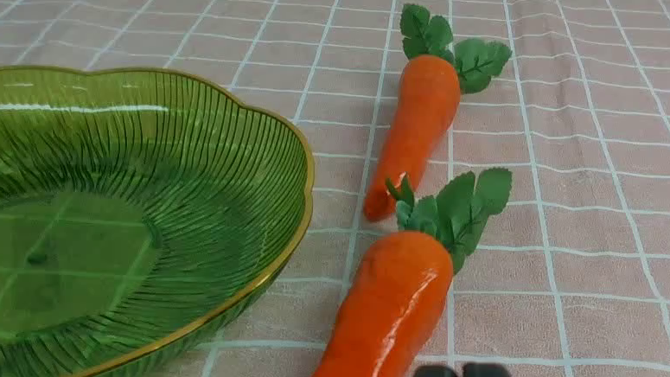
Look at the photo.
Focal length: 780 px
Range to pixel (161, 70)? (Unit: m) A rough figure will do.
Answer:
The depth is 0.45 meters.
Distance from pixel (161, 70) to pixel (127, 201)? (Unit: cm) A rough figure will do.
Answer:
Approximately 8 centimeters.
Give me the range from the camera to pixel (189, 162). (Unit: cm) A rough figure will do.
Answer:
Looks like 44 centimeters.
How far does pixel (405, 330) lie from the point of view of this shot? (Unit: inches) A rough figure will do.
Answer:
It's about 12 inches away.
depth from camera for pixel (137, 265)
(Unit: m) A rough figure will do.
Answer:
Maybe 0.38 meters.
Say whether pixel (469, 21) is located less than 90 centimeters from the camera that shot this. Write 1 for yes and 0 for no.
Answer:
1
